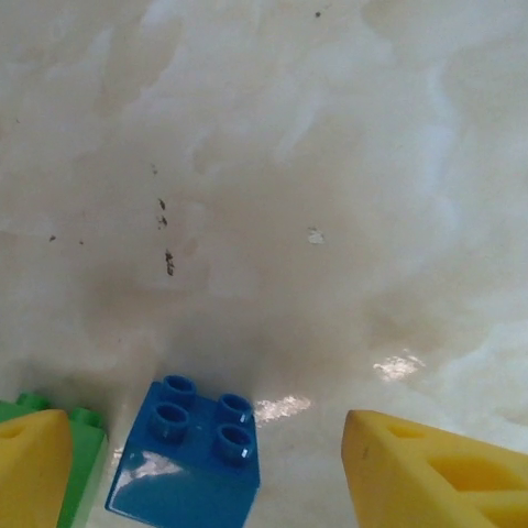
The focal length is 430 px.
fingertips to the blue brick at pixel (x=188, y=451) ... 1.2cm
